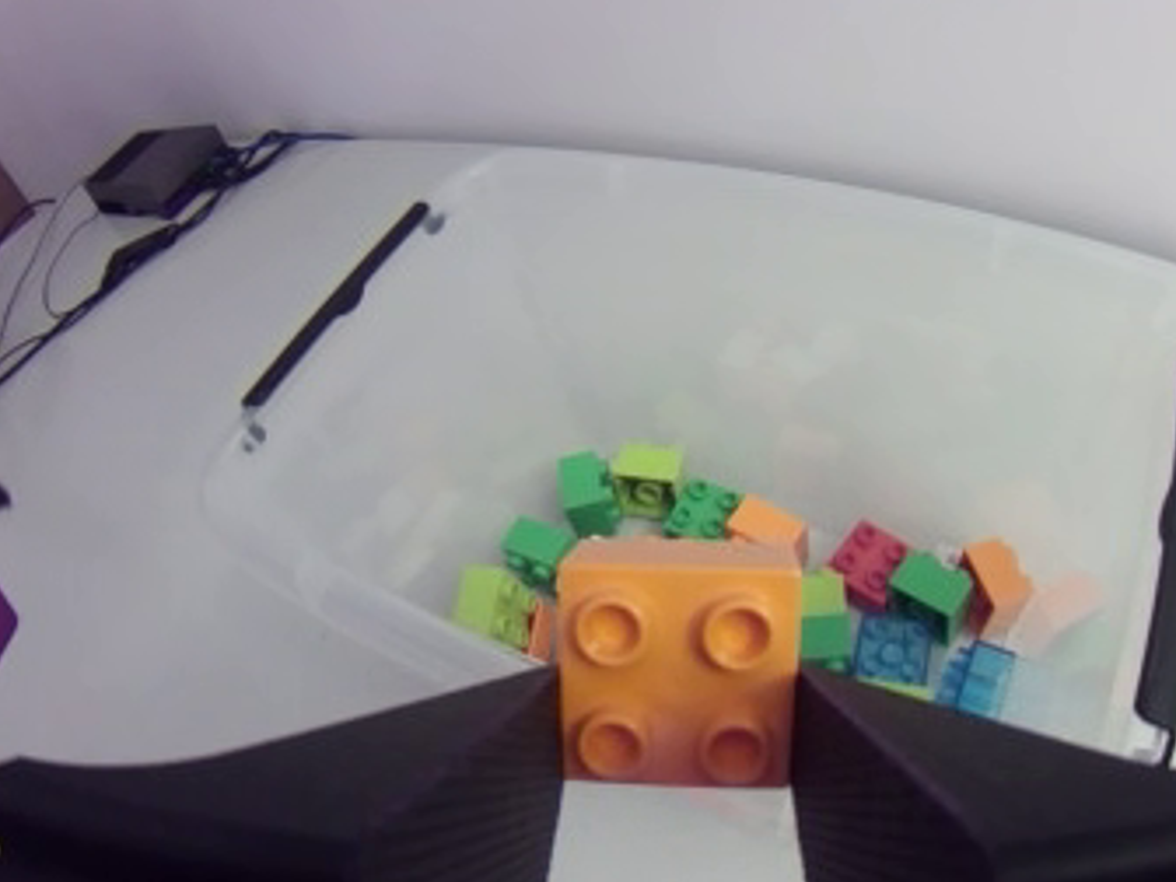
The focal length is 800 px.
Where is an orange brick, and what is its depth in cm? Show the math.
Pixel: (687, 673)
Endpoints: (556, 655), (794, 668)
Size in pixels = sqrt((794 - 556)^2 + (668 - 655)^2) = 238 px
True size ≈ 2.9 cm
Depth = focal length * true size / size in pixels = 800 * 2.9 / 238 = 9.7 cm
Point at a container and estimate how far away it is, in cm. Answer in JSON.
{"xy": [754, 218], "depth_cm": 26.7}
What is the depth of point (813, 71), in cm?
48.4
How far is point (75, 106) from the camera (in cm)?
93.4
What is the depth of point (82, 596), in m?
0.447
